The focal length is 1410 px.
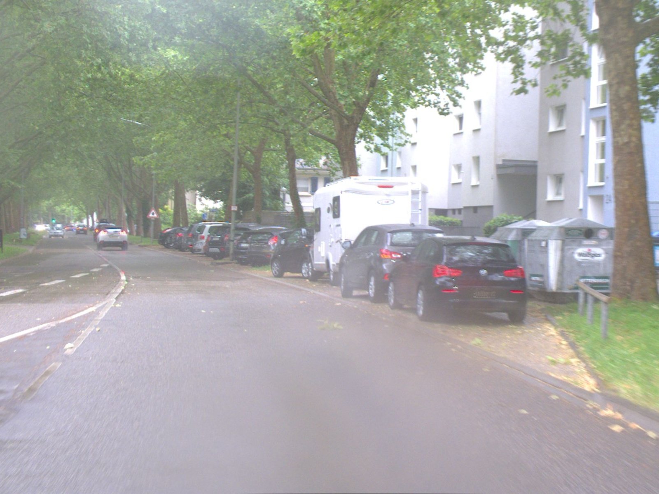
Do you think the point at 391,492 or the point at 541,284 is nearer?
the point at 391,492

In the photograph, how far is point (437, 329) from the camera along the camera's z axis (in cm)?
2035

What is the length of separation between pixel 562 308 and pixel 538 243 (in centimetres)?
393

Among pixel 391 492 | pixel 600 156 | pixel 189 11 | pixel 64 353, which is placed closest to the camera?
pixel 391 492

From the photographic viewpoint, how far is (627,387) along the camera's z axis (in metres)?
12.5

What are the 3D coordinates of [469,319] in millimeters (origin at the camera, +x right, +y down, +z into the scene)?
(2305, 1191, 23223)

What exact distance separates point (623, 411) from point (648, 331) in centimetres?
768

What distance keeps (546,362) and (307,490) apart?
8291 millimetres

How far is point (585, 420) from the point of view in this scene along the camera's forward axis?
35.9 ft

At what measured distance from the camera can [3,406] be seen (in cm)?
1143

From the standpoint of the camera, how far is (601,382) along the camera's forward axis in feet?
44.2

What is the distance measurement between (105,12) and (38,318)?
857 inches

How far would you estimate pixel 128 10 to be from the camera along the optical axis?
41.6 m

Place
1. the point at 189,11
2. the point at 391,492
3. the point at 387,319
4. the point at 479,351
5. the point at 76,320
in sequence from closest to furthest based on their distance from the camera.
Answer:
the point at 391,492
the point at 479,351
the point at 76,320
the point at 387,319
the point at 189,11

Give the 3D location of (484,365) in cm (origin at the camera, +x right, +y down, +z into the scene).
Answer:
(167, 127, 1518)

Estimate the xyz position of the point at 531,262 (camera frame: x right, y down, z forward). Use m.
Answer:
(4.06, 0.30, 28.30)

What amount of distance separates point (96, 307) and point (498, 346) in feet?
29.5

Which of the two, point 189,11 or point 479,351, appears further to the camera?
point 189,11

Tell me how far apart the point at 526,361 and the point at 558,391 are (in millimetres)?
2583

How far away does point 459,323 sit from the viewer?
21.9 metres

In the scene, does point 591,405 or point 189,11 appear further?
point 189,11

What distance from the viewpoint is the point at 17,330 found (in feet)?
63.0

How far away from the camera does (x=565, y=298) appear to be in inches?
1036
